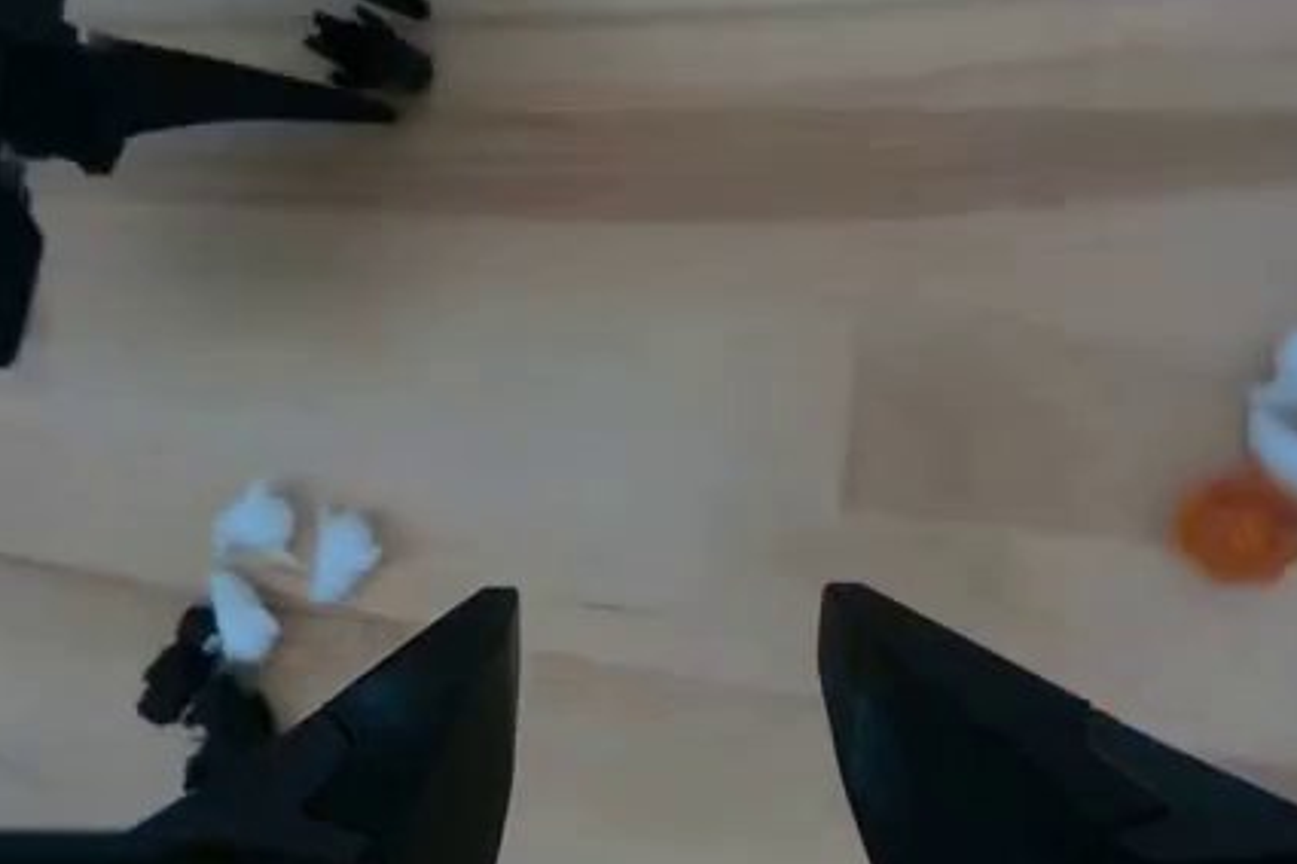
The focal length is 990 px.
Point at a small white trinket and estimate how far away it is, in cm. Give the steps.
Position in the image: (349, 551)
Edge pixels: (340, 600), (352, 515)
Size in pixels = sqrt((352 - 340)^2 + (600 - 515)^2) = 86 px
Real size: about 2.4 cm
Depth = focal length * real size / size in pixels = 990 * 2.4 / 86 = 27.6 cm
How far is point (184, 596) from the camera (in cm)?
29.4
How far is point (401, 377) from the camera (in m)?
0.27
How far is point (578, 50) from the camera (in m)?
0.25
